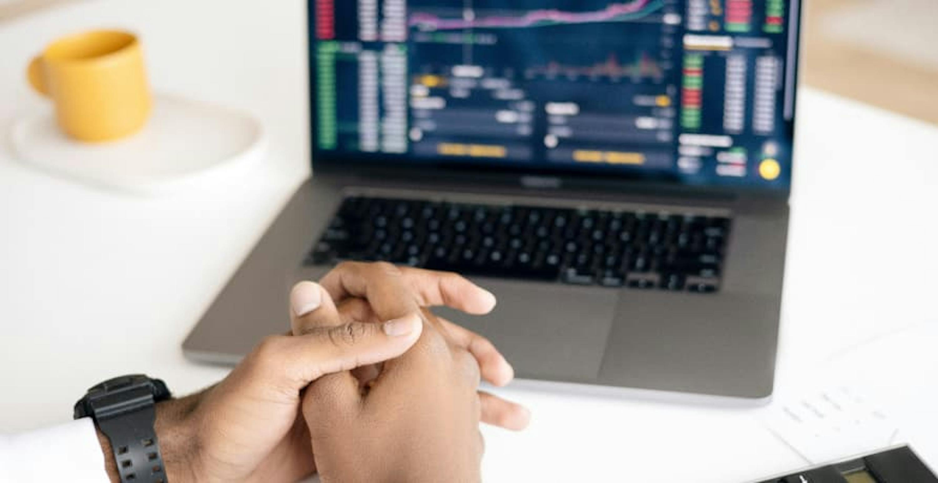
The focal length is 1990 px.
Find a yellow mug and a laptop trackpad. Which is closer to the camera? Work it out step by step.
Yellow mug: pixel (95, 83), depth ≈ 144.9 cm
Laptop trackpad: pixel (545, 327), depth ≈ 124.1 cm
Comparison: 124.1 < 144.9
Closer to the camera: laptop trackpad
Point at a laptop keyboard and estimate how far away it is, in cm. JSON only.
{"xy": [531, 241], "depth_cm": 133.2}
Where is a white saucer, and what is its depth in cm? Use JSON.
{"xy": [148, 150], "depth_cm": 147.1}
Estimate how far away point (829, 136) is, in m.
1.490
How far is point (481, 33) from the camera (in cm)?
139.9
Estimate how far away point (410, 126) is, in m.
1.423
